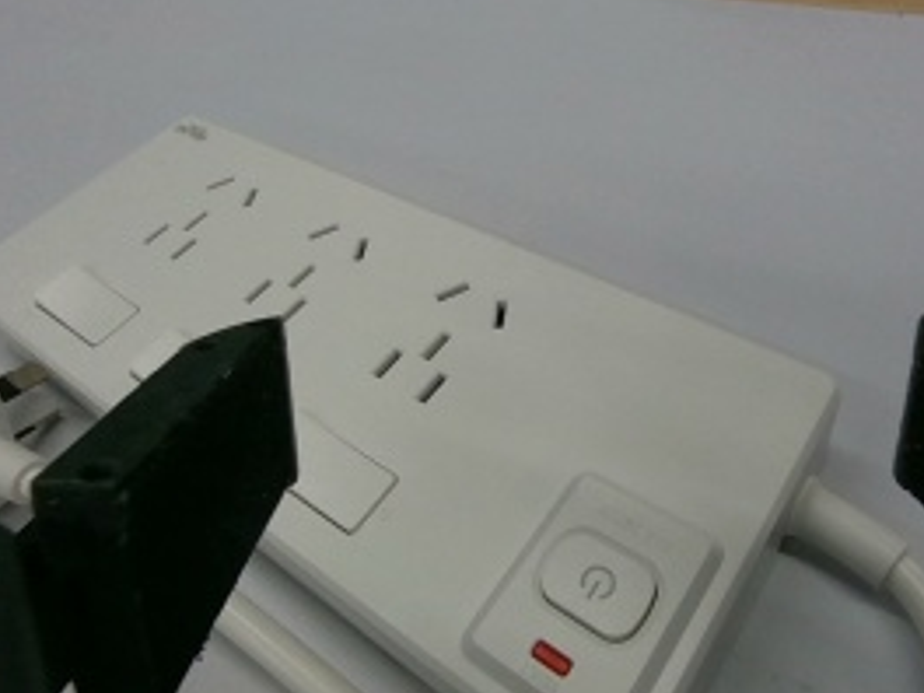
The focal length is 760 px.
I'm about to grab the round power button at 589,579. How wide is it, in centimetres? 1.3 cm
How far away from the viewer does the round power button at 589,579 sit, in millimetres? 125 mm
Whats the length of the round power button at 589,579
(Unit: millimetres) 19 mm
